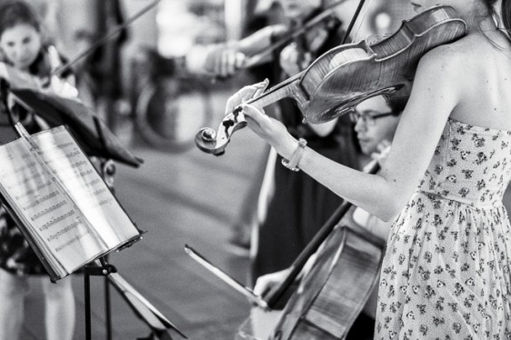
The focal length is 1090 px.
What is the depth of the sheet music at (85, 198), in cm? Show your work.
Edge pixels: (45, 131), (125, 248)
True span ≈ 38.8 cm
Apparent span = √((125 − 45)² + (248 − 131)²) = 142 px
Depth = focal length × true span ÷ apparent span = 1090 × 38.8 ÷ 142 = 297.8 cm
